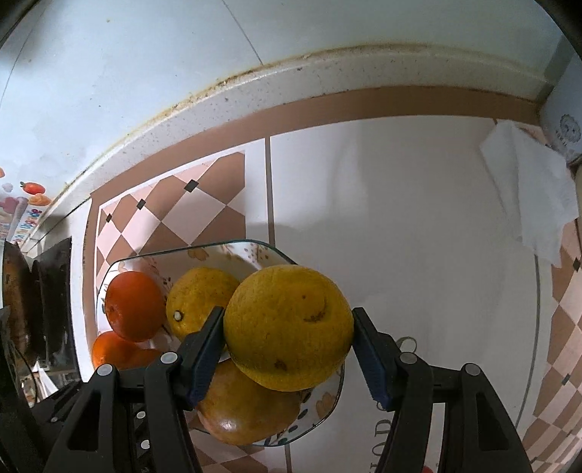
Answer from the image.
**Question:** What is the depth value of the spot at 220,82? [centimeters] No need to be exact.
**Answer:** Looks like 18 centimeters.

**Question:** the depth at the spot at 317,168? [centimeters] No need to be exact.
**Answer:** The camera is 18 centimeters from the spot at 317,168.

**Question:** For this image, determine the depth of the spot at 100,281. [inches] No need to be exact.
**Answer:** Approximately 10 inches.

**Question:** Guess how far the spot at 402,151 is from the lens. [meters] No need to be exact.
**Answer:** Somewhere near 0.16 meters.

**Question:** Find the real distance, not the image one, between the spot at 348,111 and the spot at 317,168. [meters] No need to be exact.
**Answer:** My estimate is 0.06 meters.

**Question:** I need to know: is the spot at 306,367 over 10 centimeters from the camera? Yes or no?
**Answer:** No.

